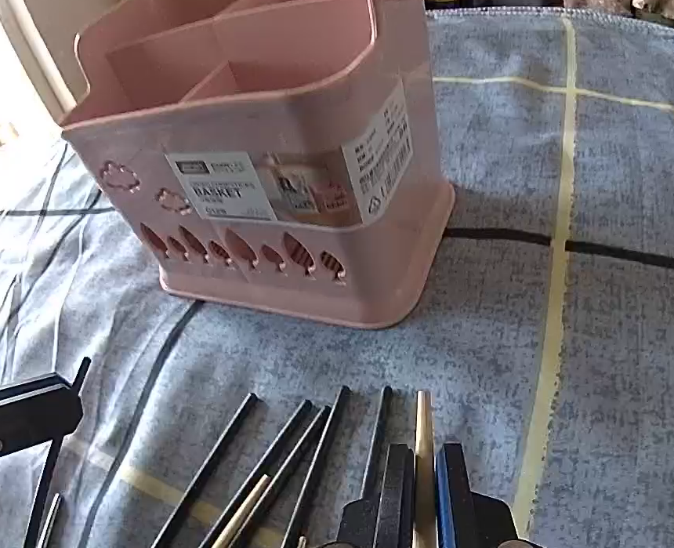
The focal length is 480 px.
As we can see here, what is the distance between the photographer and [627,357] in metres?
0.155

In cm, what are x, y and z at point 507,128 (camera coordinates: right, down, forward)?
(9.8, -8.9, 26.8)

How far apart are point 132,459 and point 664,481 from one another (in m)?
0.211

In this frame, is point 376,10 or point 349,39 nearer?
point 376,10

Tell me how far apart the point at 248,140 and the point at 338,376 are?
96 mm

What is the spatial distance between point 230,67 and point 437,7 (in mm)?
1374

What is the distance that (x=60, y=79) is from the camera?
1.200 meters

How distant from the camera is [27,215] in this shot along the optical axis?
385mm

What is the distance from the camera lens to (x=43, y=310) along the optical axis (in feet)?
0.912

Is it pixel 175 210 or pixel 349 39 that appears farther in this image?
pixel 175 210

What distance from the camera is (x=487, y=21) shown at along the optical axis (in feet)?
1.248

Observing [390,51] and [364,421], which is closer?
[390,51]

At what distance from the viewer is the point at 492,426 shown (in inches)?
6.09

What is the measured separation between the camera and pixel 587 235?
200 millimetres

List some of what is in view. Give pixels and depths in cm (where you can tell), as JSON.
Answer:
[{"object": "pale wooden chopstick", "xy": [422, 425]}, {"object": "pink divided basket", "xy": [266, 189], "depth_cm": 16.4}]

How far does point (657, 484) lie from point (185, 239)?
0.215 meters

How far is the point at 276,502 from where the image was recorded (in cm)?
16.1

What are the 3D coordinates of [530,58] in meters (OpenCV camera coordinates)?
(0.141, -0.172, 0.326)
